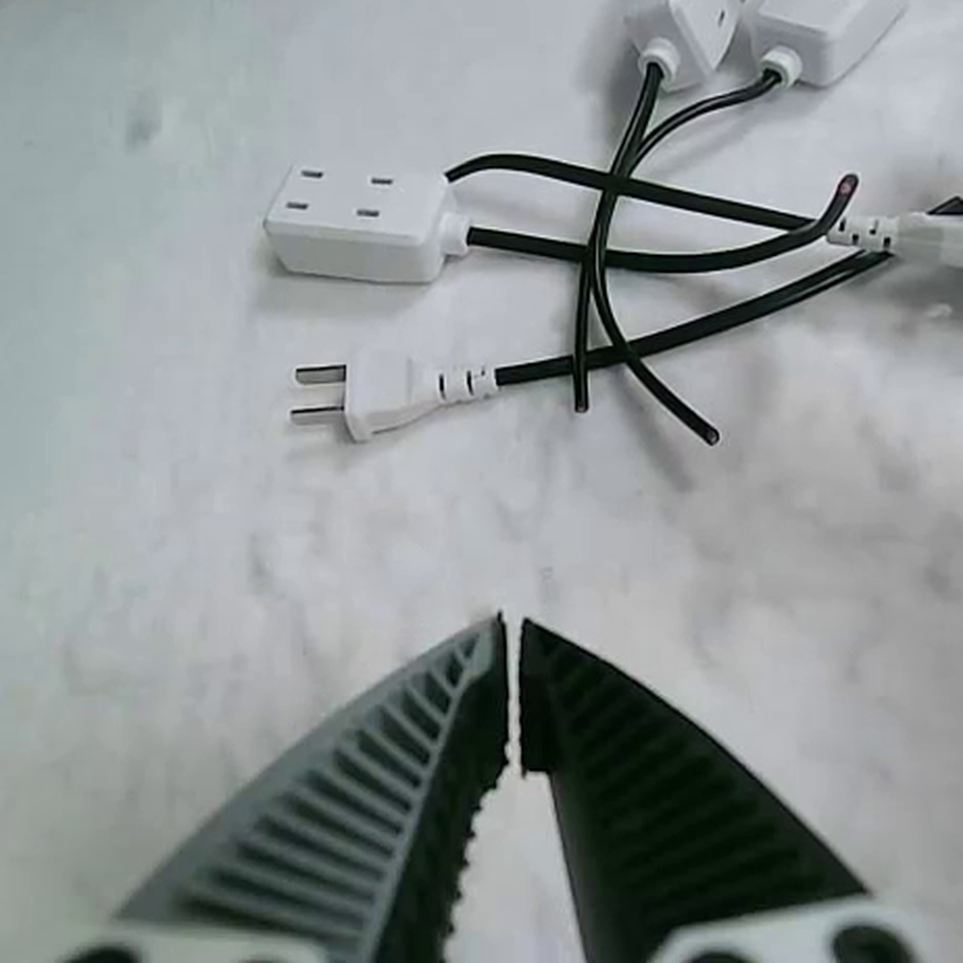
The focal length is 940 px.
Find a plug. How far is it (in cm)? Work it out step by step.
Pixel: (338, 221)
Edge pixels: (268, 214), (467, 234)
Span in pixels = √((467 − 268)² + (234 − 214)²) = 200 px
True span ≈ 5.5 cm
Distance from the camera = focal length × true span ÷ span in pixels = 940 × 5.5 ÷ 200 = 25.9 cm
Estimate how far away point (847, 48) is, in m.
0.263
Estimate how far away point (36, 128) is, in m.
0.342
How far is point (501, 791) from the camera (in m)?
0.192
